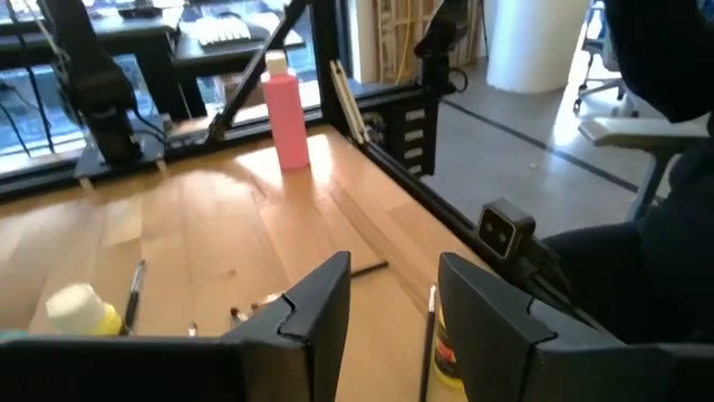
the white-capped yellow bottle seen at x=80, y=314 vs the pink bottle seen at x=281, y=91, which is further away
The pink bottle
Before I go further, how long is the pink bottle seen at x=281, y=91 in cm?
16.7 cm
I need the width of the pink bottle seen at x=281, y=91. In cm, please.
4.7 cm
